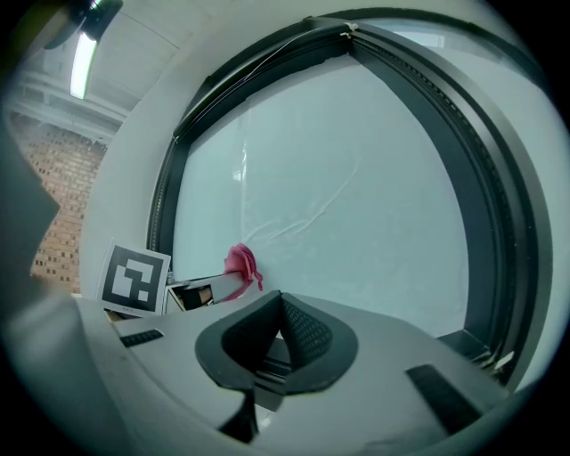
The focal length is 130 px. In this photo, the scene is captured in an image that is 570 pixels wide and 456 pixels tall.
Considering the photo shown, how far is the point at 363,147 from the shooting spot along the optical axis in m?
0.195

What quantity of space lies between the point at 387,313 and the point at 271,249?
21.6 cm

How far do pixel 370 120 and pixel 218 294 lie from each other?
0.396m

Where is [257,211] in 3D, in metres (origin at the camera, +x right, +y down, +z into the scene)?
(-0.051, -0.030, 0.275)

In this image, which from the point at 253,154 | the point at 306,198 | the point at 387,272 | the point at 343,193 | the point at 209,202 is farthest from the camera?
the point at 209,202

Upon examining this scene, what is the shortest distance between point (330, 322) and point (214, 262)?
0.325m

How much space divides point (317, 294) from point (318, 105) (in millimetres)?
401

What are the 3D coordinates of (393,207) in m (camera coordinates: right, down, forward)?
(0.162, -0.026, 0.163)

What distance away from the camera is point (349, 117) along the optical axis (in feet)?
0.699

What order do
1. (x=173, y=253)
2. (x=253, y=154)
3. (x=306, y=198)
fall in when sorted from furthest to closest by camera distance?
(x=173, y=253)
(x=253, y=154)
(x=306, y=198)

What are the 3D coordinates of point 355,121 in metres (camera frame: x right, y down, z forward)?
(0.145, -0.206, 0.206)

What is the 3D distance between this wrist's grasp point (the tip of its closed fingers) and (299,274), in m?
0.116

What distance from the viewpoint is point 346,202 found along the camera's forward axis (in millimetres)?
198

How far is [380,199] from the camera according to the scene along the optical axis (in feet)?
0.569

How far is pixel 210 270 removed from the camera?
31.7 cm

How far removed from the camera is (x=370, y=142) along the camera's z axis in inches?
7.49

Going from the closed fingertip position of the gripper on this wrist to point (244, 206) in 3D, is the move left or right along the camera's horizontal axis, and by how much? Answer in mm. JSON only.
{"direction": "left", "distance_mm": 78}

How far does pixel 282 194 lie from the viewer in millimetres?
254

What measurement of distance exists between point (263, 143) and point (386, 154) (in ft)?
0.890

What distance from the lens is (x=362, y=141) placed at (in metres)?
0.197

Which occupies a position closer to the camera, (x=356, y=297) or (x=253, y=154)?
(x=356, y=297)

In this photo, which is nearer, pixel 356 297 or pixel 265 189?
pixel 356 297

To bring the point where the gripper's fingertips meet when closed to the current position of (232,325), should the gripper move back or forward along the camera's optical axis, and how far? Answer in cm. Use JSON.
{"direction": "back", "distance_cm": 4.8}

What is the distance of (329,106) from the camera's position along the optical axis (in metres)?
0.239

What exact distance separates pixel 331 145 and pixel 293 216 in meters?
0.154

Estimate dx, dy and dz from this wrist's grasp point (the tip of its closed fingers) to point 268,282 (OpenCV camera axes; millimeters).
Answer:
(-18, 52, 129)

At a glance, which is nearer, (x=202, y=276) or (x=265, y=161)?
(x=265, y=161)
